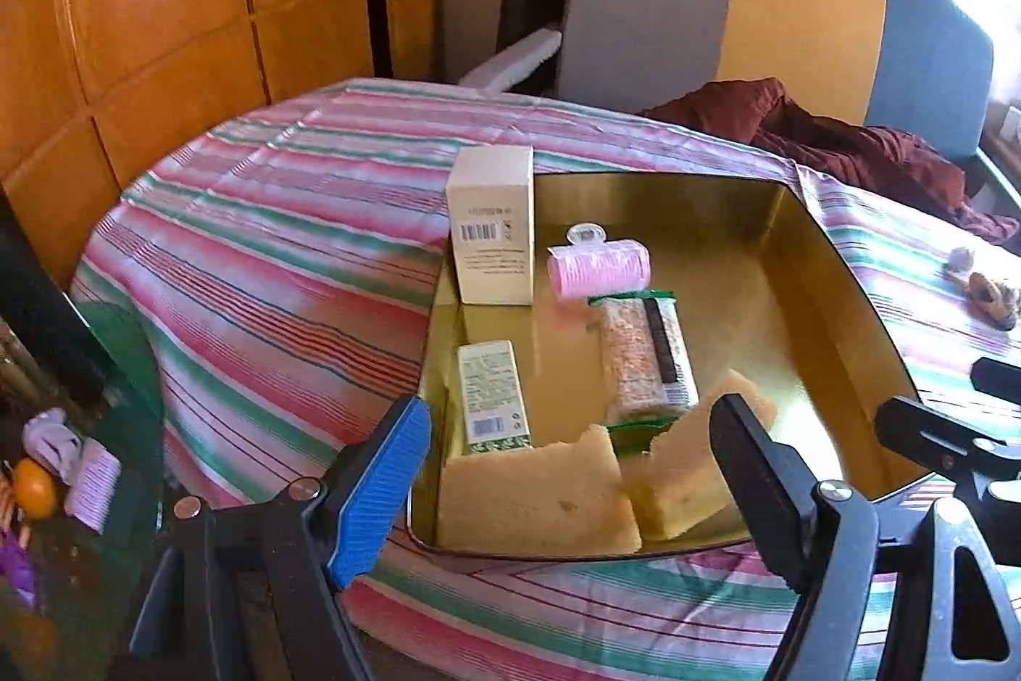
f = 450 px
[request] Distance of the gold tray at x=834, y=270 from the lens?
(a) 118 cm
(b) 29 cm
(c) 58 cm
[reply] b
[request] Is the cream box at x=493, y=223 more than 10 cm in width?
(a) No
(b) Yes
[reply] a
[request] Ignore everything else; how wide is the pink hair roller at x=598, y=267?
(a) 3 cm
(b) 4 cm
(c) 7 cm
[reply] c
[request] Okay, the green packet at x=493, y=397 versus the snack bar at x=646, y=357: which one's closer to the camera?
(a) the green packet
(b) the snack bar
[reply] a
[request] What is the maximum extent of the cream box at x=493, y=223?
(a) 5 cm
(b) 11 cm
(c) 3 cm
[reply] b
